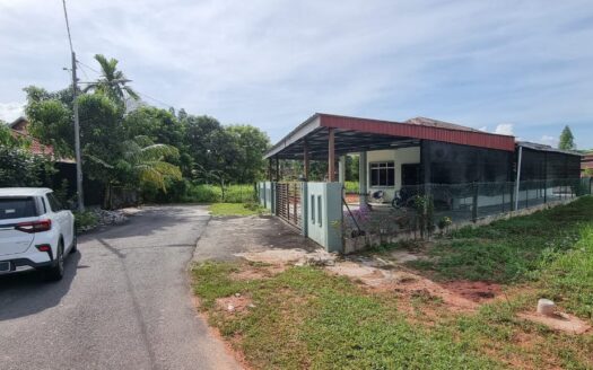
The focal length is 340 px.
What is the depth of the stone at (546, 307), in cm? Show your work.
Opposite edges: (536, 307), (556, 307)
True size ~ 25.2 cm
Apparent size = 556 - 536 = 20 px
Depth = focal length * true size / apparent size = 340 * 25.2 / 20 = 428.4 cm
